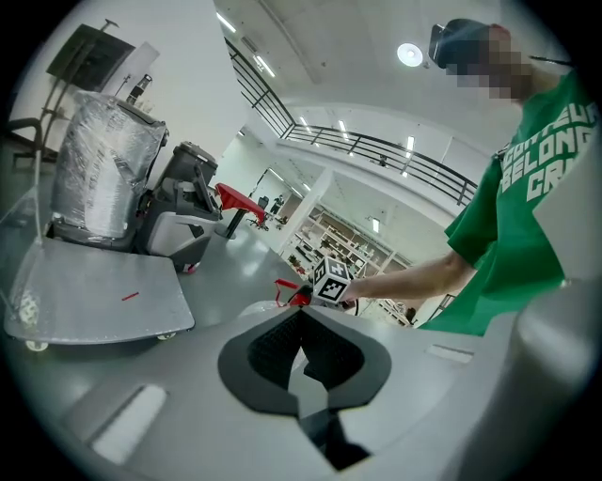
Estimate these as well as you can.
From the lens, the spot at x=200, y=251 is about 114 cm away.
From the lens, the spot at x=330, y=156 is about 299 cm away.
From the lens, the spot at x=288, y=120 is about 435 cm away.
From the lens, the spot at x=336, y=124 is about 560 cm away.
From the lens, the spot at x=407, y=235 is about 376 cm away.
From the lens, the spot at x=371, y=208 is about 414 cm away.
